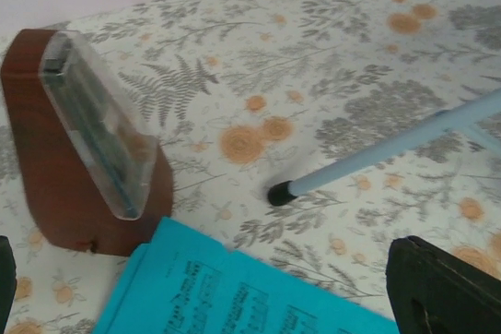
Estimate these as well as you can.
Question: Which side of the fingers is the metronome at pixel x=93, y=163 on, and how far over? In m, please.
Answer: Left 0.067 m.

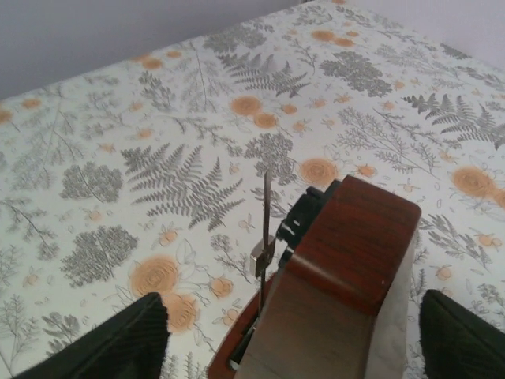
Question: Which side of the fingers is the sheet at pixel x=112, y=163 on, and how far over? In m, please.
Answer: Left 0.203 m.

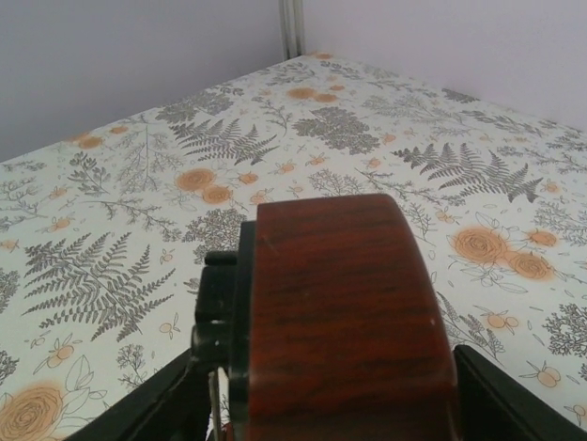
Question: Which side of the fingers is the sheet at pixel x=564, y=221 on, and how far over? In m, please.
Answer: Right 0.206 m.

